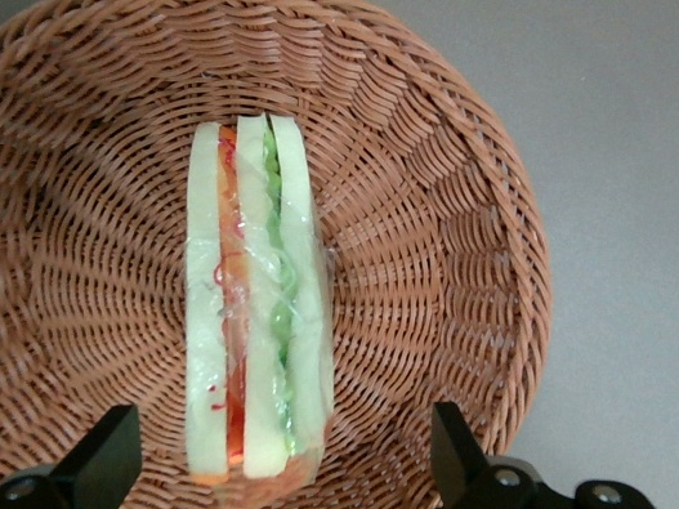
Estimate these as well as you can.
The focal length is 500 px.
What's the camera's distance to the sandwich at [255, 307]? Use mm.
About 168 millimetres from the camera.
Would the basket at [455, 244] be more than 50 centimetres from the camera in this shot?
no
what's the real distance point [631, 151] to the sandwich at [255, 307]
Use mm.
It's about 223 millimetres.
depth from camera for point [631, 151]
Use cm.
About 26.5 centimetres from the camera.
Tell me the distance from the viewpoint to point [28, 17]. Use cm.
Roughly 19.6 centimetres.
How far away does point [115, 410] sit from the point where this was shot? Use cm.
The camera is 14.4 centimetres from point [115, 410].
